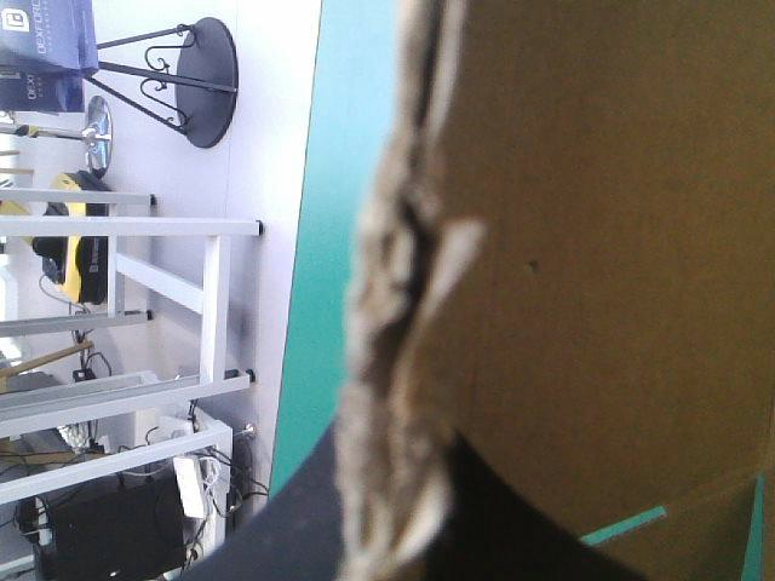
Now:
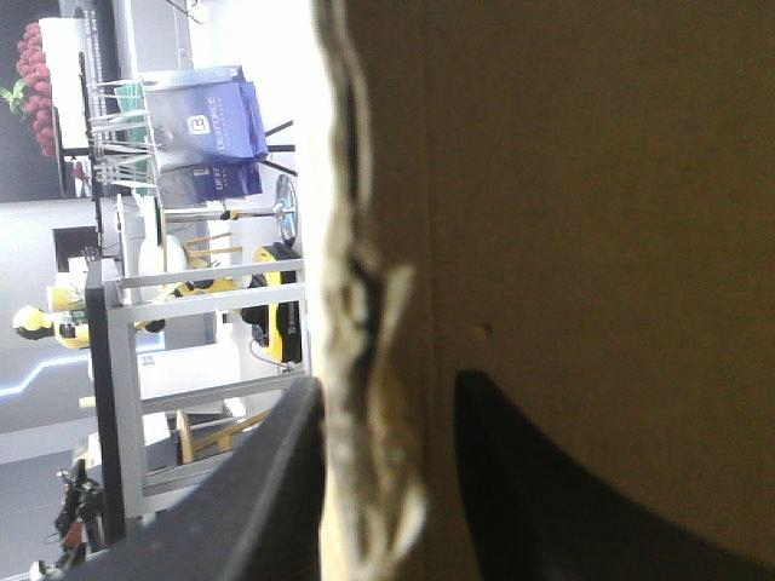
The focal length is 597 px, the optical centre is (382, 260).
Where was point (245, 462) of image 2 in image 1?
on the gripper
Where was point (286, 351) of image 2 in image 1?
[84, 291]
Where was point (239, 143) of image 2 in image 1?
[63, 50]
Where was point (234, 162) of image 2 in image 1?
[53, 71]
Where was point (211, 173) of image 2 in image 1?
[23, 79]
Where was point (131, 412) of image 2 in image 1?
out of view
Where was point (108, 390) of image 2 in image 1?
out of view
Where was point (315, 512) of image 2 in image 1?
on the gripper
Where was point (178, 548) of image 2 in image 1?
on the gripper
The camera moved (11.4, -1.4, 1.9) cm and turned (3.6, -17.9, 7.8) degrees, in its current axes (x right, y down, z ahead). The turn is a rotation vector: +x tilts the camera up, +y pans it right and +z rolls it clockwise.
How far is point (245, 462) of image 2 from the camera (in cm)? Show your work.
Match in image 1: it moves with the camera, so can't triangulate
Depth ≈ 8.5 cm
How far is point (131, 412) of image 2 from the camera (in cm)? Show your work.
Match in image 1: out of view, so can't triangulate
Depth ≈ 234.4 cm
